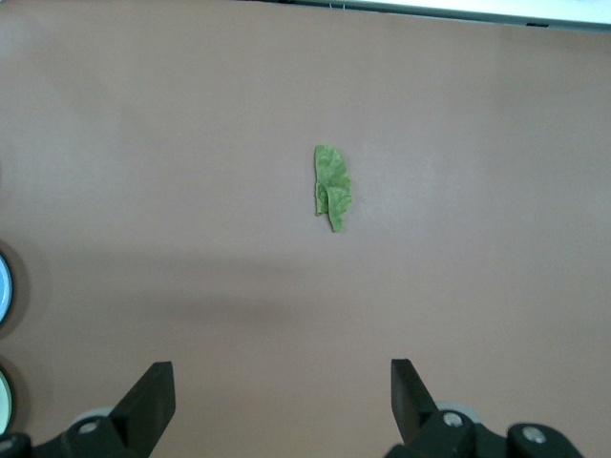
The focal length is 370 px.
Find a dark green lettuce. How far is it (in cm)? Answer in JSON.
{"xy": [332, 188], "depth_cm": 60.7}
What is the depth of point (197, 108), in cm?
62.1
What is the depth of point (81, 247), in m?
0.630
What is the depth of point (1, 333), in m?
0.636
